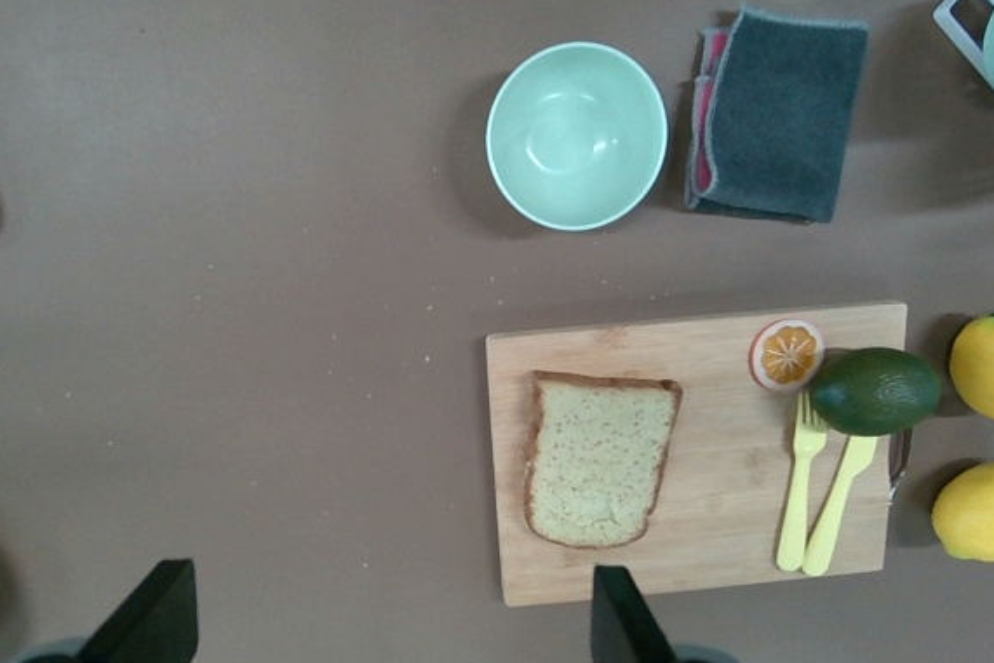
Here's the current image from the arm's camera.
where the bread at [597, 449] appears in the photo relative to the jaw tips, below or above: above
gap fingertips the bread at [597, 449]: 14.9 inches
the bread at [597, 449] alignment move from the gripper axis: right 5.2 inches; down 2.7 inches
